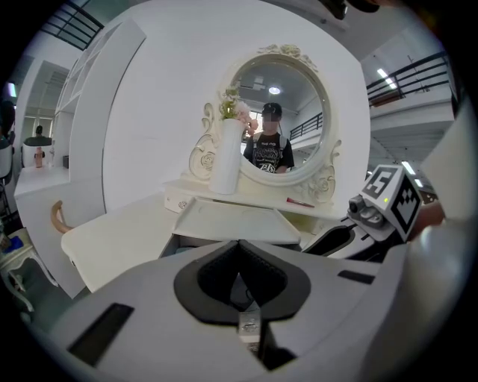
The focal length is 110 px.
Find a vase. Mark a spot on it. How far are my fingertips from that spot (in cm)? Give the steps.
Where the fingertips would meet: pixel (245, 240), depth ≈ 11.0 cm
Vase: pixel (225, 174), depth ≈ 33.7 cm
Forward = object depth - fingertip depth = 33.7 - 11.0 = 22.7 cm
Right of the fingertips ≈ -4.7 cm
Down from the fingertips ≈ -9.7 cm
Straight-line distance = √(forward² + right² + down²) = √(22.7² + (-4.7)² + (-9.7)²) = 25.1 cm
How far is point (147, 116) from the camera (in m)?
0.399
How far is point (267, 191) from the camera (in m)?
0.445
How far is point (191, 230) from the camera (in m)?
0.172
